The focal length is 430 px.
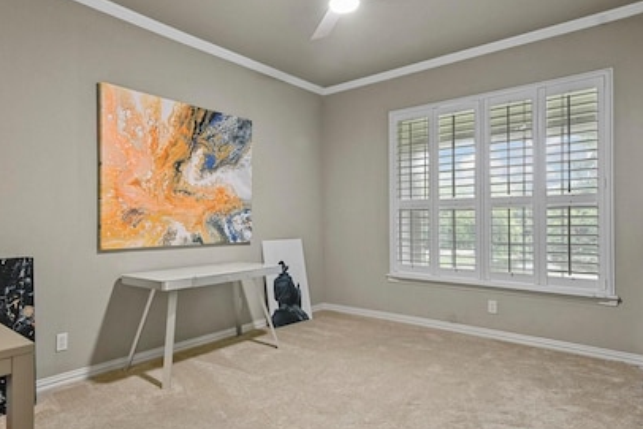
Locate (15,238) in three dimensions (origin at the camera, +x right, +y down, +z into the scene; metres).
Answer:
(-1.88, 0.15, 2.42)

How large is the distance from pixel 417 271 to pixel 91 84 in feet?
11.2

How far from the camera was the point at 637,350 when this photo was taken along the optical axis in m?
3.43

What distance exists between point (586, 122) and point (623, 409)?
84.6 inches

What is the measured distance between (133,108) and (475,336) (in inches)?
139

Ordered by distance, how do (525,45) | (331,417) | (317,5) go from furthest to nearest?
(525,45)
(317,5)
(331,417)

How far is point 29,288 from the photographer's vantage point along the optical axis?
241 cm

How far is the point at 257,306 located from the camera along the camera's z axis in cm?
421

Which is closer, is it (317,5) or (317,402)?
(317,402)

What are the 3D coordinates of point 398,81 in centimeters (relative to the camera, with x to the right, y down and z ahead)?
(78, -139, 466)

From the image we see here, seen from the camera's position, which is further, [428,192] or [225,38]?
[428,192]

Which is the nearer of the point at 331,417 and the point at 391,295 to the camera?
the point at 331,417

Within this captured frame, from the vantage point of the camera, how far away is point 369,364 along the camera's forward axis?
322 centimetres

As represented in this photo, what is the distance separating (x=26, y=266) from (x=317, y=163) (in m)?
3.35

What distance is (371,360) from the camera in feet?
10.9

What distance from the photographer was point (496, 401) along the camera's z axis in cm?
265

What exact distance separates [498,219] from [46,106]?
12.2 ft

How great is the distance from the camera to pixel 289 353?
11.2 feet

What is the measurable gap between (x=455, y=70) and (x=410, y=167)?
987mm

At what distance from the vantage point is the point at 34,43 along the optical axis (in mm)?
2555

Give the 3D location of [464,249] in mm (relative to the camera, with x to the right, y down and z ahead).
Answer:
(1334, 342, 4224)

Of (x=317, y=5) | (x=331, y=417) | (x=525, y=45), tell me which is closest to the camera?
(x=331, y=417)

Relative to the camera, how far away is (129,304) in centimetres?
306
